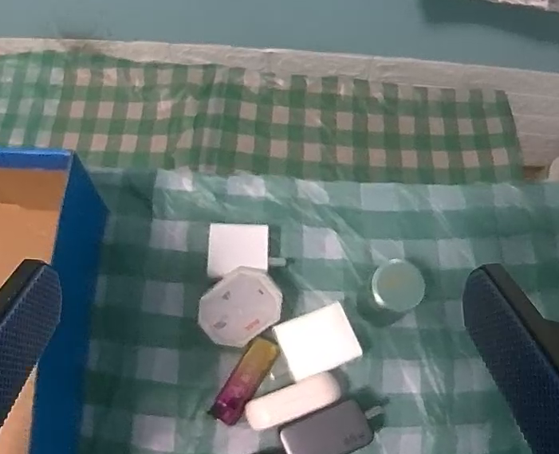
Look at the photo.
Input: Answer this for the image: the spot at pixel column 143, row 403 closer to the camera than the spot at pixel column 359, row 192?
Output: yes
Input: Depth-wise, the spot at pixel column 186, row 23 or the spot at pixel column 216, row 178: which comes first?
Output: the spot at pixel column 216, row 178
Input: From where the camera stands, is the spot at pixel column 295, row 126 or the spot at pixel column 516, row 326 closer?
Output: the spot at pixel column 516, row 326
